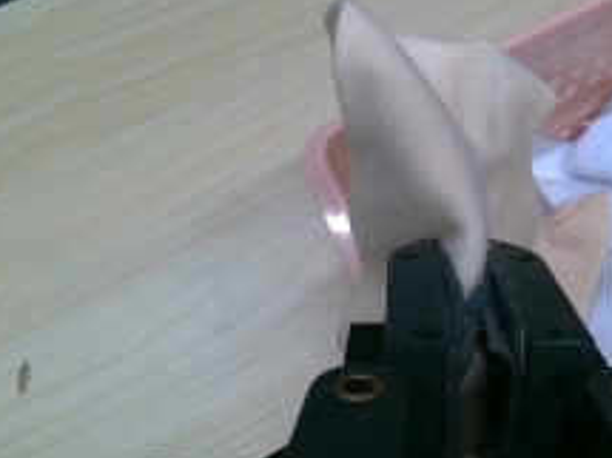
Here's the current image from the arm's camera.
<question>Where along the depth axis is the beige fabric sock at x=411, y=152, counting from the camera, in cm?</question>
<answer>11 centimetres.</answer>
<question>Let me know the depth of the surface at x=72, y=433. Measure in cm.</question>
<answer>30 centimetres.</answer>
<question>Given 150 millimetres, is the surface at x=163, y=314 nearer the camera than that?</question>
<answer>No.</answer>
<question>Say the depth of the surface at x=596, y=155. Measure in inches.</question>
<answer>11 inches.</answer>
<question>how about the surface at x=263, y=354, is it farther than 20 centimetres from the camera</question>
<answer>Yes.</answer>
